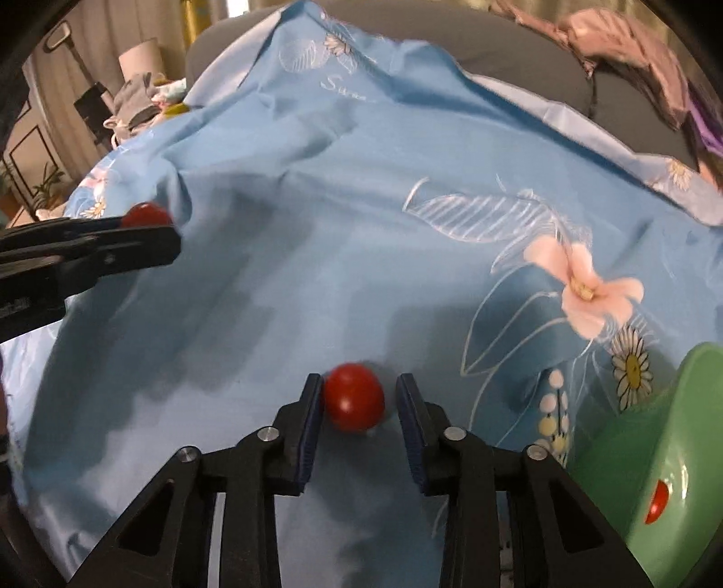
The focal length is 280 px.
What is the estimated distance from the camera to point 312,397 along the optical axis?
0.322 feet

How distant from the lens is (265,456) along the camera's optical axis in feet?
0.220

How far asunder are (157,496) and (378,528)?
0.089m

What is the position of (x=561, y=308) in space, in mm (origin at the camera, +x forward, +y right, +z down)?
(107, 95, -1)

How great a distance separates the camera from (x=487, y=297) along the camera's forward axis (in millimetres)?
141

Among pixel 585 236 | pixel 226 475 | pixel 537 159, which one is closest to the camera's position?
pixel 226 475

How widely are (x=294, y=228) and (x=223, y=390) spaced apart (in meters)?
0.110

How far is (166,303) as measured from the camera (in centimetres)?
15.1

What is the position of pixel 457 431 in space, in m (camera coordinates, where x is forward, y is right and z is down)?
(0.077, 0.030, 0.038)

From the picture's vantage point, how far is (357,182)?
6.36 inches

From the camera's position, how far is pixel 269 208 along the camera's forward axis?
17.7 centimetres

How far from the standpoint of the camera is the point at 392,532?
0.091m

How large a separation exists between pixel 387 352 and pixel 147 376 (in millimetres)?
140

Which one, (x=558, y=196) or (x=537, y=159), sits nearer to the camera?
(x=558, y=196)

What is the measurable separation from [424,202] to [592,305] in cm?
11.6

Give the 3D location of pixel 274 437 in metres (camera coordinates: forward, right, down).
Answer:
(0.074, -0.026, 0.038)

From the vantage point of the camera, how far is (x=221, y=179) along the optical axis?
0.176 meters

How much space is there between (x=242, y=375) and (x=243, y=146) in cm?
19.2

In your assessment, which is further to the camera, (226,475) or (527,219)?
(527,219)

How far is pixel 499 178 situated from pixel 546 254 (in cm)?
12.1

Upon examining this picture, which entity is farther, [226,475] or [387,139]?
[387,139]

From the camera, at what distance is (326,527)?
0.093 m

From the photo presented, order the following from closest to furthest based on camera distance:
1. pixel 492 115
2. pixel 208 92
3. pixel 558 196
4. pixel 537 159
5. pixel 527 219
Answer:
pixel 527 219, pixel 558 196, pixel 537 159, pixel 492 115, pixel 208 92
